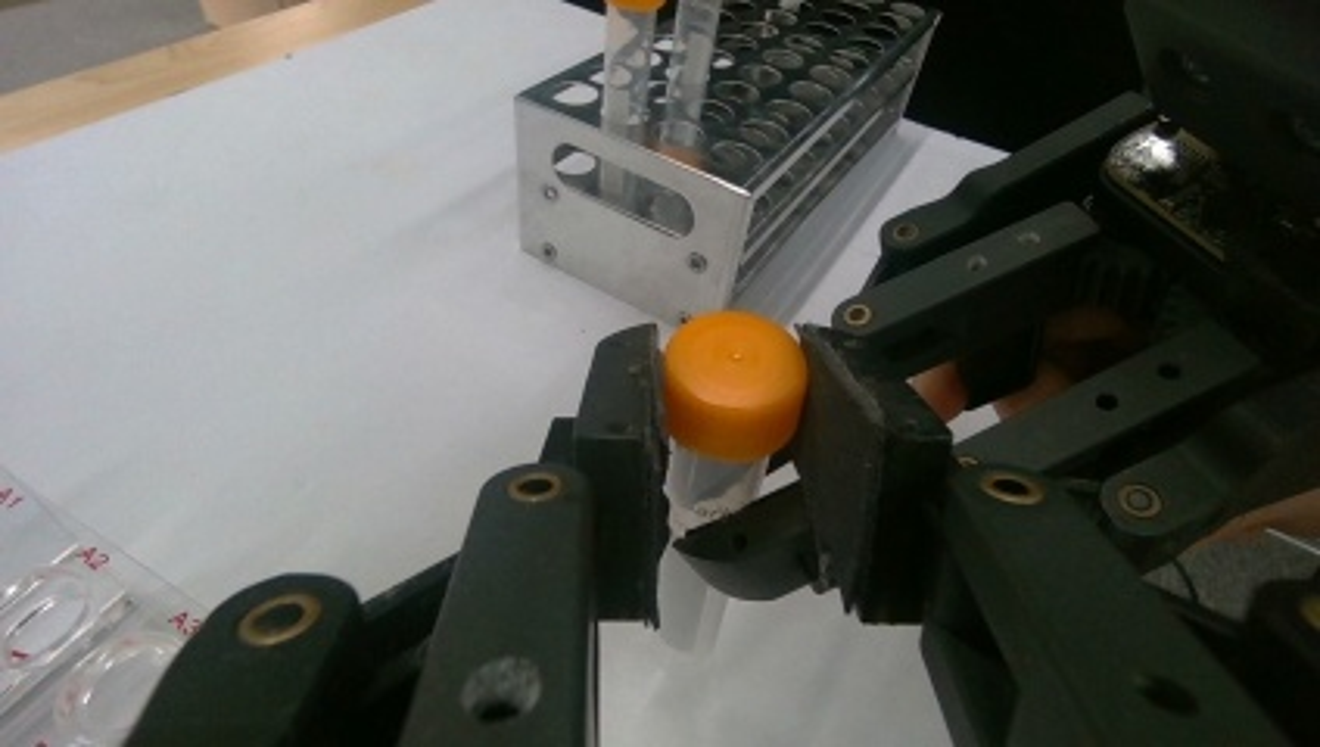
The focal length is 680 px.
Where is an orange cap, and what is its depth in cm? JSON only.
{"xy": [736, 362], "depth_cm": 10.0}
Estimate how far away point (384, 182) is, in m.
0.334
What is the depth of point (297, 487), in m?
0.216
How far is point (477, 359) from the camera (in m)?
0.262
